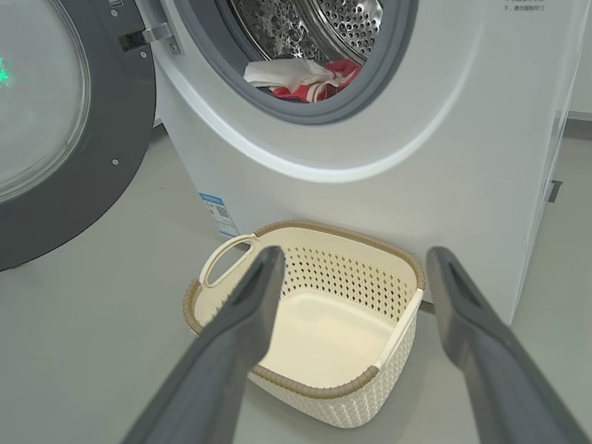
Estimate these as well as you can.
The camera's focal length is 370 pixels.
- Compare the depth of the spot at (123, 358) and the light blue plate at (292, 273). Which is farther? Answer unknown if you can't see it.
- unknown
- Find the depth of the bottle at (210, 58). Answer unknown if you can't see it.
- unknown
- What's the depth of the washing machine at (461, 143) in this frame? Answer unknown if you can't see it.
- 36.2 cm.
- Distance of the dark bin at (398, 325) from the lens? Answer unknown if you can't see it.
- unknown
